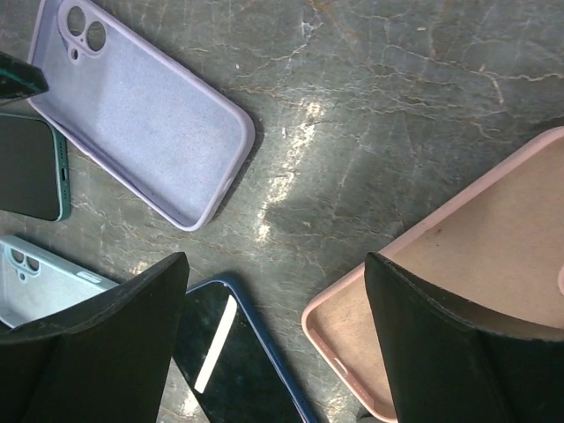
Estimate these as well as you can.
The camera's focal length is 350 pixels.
Question: how much do we shift the wrist sideways to center the fingers on the light blue case near (x=40, y=290)
Answer in metres. Format: JSON Count left as positive.
Answer: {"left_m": 0.186}

Question: How much lateral travel brings the tool tip in line with the pink case near (x=490, y=247)? Answer in metres. Format: JSON Use signs: + is left.
Answer: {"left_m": -0.094}

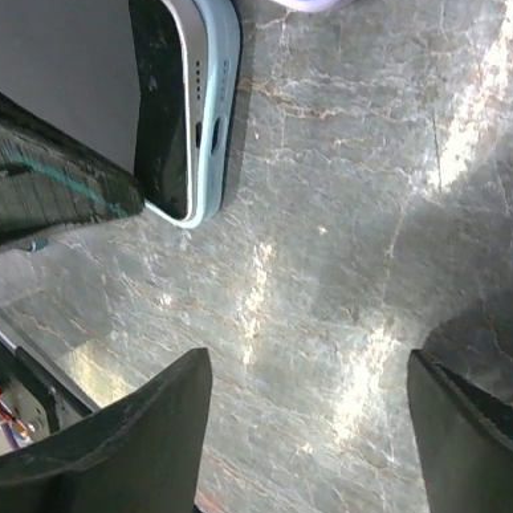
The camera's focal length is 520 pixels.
Question: how much do we shift the wrist sideways to center the fingers on the phone near (x=105, y=55)
Answer in metres. Format: JSON Use signs: + is left.
Answer: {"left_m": 0.063}

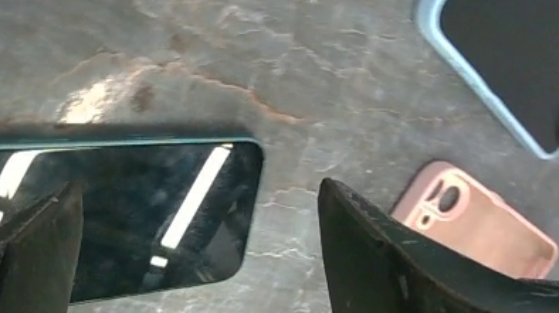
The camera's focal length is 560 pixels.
Question: how much do we shift the wrist sideways to center the fingers on the phone near (x=524, y=29)
Answer in metres. Format: JSON Use signs: + is left.
Answer: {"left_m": -0.156}

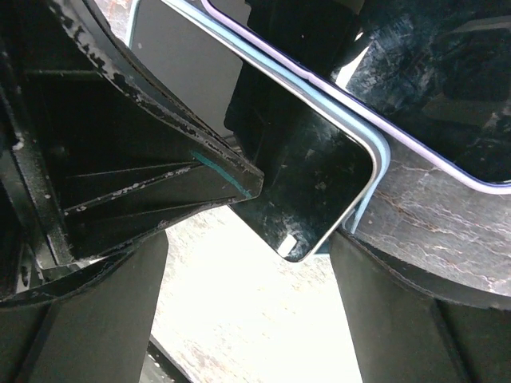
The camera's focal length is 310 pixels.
Question: how much do we shift the wrist sideways to center the fingers on the phone near (x=323, y=159)
Answer in metres. Format: JSON Use signs: + is left.
Answer: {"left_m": -0.030}

